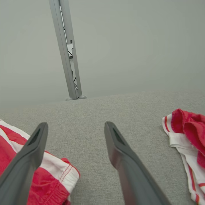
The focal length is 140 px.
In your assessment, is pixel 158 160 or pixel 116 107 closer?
pixel 158 160

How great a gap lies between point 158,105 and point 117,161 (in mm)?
301

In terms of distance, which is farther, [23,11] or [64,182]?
[23,11]

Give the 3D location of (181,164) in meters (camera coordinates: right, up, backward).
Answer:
(0.108, -0.087, -0.209)

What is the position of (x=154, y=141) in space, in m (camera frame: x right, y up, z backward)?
(0.085, -0.066, -0.248)

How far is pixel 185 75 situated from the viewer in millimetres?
742

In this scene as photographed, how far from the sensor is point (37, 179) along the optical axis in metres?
0.141

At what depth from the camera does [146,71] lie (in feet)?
2.329

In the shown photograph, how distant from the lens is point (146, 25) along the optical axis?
62.2cm

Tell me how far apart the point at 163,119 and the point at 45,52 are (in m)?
0.554

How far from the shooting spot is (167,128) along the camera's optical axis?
26.8 centimetres

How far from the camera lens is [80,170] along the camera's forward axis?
19.8 cm

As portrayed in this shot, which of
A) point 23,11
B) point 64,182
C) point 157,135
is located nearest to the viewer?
point 64,182

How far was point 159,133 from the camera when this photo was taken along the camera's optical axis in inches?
10.43

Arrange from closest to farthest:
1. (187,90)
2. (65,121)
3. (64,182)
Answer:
(64,182), (65,121), (187,90)

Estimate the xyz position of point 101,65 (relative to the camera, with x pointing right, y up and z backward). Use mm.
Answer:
(-7, 169, -672)

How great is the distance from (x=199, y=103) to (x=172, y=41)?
1.330 ft

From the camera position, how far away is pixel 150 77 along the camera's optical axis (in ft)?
2.386

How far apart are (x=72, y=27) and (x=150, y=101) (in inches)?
17.44

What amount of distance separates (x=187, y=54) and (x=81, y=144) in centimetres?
66.7

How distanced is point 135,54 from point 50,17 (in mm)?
390

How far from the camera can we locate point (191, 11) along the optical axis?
0.620m

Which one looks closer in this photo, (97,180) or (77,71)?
(97,180)
